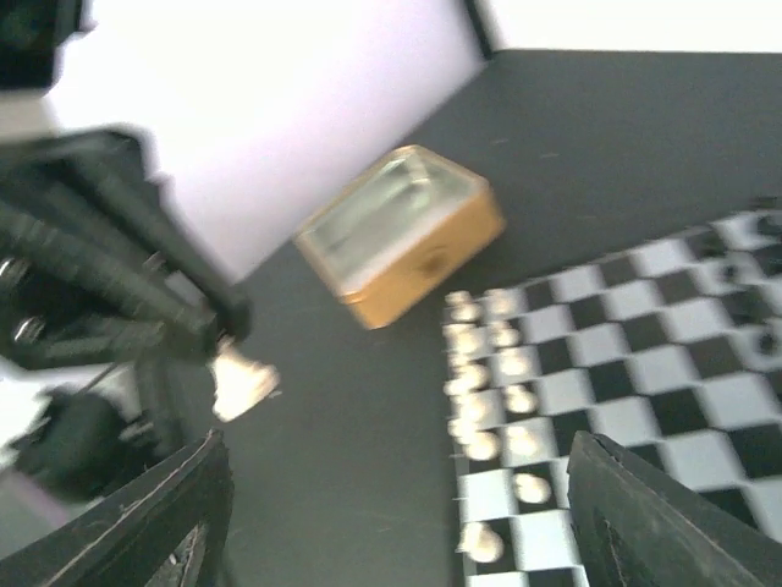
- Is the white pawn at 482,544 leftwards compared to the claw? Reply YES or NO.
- NO.
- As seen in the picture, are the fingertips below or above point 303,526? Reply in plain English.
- The fingertips appear above point 303,526 in the picture.
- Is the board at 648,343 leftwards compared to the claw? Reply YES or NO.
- NO.
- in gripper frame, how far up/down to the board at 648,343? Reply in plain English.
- You'd move 0.102 m down.
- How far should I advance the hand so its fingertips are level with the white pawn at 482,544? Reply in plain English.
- It's 0.127 m.
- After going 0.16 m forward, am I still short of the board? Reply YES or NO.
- YES.
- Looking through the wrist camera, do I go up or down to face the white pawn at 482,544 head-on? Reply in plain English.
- Down, toward the white pawn at 482,544.
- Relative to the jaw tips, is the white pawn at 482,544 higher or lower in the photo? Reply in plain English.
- In the photo, the white pawn at 482,544 appears lower than the jaw tips.
